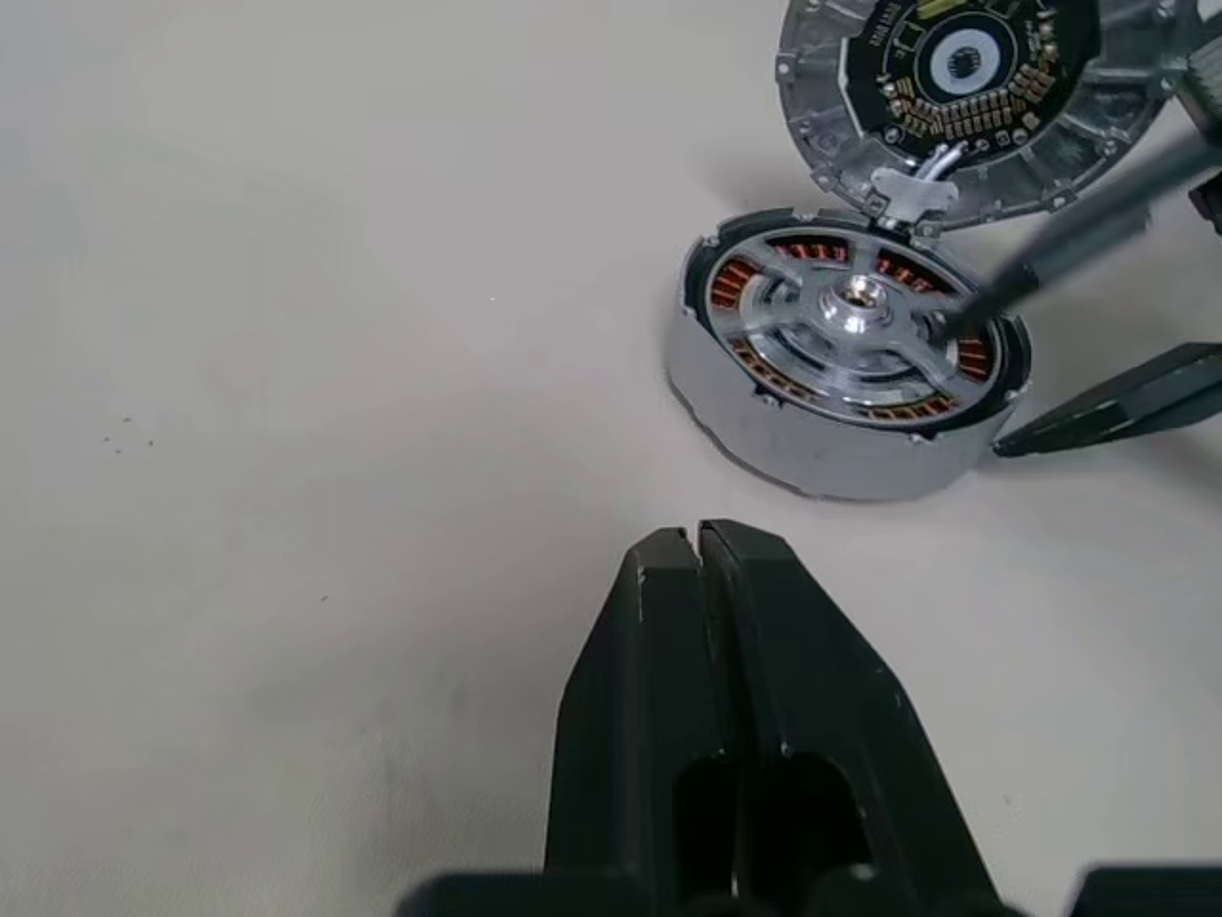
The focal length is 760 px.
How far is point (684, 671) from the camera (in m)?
0.067
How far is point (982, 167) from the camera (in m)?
0.191
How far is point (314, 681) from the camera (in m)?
0.134
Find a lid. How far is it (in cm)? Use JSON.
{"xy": [944, 113], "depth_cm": 18.9}
